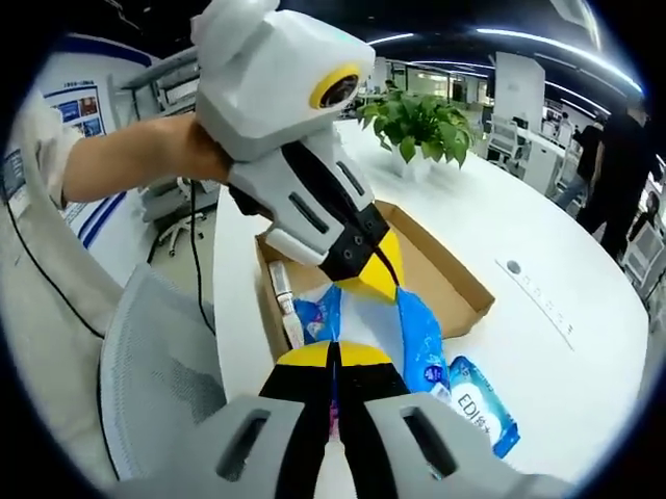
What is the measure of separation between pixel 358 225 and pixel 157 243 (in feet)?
8.458

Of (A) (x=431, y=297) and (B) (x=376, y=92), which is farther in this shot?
(B) (x=376, y=92)

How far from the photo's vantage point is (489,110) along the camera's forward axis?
338.7 centimetres

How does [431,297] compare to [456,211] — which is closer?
[431,297]

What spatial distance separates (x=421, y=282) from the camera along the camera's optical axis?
350 mm

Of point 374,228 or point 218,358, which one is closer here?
point 374,228

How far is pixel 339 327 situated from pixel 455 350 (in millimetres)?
245

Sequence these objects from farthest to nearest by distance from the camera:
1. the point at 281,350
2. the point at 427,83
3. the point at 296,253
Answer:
the point at 427,83
the point at 281,350
the point at 296,253

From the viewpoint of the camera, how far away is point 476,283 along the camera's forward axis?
305 millimetres

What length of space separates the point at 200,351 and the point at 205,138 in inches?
13.64

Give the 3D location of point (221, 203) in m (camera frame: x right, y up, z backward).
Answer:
(-0.393, 0.149, -0.683)

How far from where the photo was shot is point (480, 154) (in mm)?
2937

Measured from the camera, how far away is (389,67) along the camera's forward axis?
4.503m

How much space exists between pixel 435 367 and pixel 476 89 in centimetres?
648.3

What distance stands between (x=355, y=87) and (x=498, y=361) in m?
0.387

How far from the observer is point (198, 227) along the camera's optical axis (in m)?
1.988

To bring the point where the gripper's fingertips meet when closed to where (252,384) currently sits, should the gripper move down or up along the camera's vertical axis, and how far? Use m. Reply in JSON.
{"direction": "down", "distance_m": 0.147}

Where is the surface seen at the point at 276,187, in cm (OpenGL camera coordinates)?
(-2.8, 2.8, -10.1)

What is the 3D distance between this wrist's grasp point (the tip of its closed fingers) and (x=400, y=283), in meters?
0.046

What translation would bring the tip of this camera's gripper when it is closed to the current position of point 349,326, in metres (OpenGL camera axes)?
(-0.001, 0.002, -0.010)

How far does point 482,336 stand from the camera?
0.896 ft

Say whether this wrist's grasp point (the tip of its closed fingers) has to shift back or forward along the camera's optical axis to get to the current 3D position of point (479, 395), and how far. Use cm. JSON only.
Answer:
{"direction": "forward", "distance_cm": 5.3}

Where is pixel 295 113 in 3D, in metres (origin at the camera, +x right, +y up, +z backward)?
(-0.016, 0.055, -0.079)

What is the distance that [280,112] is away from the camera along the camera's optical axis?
0.074 meters

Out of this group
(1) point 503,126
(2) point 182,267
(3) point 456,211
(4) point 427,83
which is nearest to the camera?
(3) point 456,211

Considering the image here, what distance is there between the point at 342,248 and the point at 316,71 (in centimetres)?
8.7

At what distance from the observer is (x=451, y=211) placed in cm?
53.0
